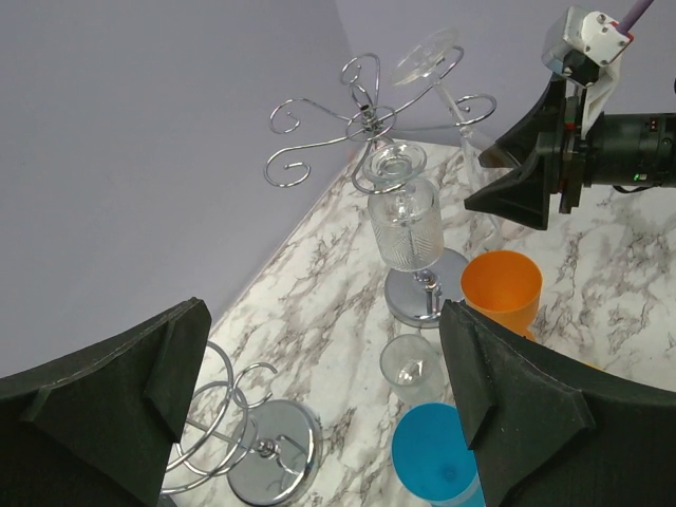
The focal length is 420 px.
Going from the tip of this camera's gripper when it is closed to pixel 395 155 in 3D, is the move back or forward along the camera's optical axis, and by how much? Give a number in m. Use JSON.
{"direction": "forward", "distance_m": 0.214}

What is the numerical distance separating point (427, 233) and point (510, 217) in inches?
3.33

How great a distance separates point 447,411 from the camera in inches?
15.69

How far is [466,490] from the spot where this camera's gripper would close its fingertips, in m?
0.293

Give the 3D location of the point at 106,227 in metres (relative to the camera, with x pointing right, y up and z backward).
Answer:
(-0.344, 0.046, -0.601)

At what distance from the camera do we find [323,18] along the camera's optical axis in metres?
0.796

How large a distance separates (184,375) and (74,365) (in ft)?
0.147

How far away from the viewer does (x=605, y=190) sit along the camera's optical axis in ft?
2.201

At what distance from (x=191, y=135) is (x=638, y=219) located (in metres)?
0.705

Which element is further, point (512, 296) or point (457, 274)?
point (457, 274)

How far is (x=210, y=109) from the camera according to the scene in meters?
0.674

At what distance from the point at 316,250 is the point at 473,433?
71.2 cm

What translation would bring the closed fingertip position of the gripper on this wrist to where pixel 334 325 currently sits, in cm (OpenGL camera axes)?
(-0.5, -9.4, -54.6)

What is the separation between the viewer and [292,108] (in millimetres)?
797

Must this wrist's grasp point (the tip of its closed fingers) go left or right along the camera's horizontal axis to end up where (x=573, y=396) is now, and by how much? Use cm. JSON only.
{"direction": "right", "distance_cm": 4.5}

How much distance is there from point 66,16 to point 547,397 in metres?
0.648

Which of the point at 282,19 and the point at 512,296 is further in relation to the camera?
the point at 282,19

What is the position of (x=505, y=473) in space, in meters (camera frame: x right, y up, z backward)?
(0.038, -0.050, -0.094)

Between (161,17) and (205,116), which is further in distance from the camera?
(205,116)

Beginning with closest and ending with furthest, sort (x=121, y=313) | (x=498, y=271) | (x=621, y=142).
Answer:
(x=621, y=142)
(x=498, y=271)
(x=121, y=313)

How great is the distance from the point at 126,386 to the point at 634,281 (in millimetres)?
655

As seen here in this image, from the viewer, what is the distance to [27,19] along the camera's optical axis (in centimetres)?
47.2

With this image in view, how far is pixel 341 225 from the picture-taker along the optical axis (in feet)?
2.747

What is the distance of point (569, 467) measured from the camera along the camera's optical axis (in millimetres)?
68

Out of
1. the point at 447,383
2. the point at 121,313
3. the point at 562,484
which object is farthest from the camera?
the point at 121,313

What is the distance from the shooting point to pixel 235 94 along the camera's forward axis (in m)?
0.700

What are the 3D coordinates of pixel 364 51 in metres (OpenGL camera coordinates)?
(0.049, 0.431, -0.856)
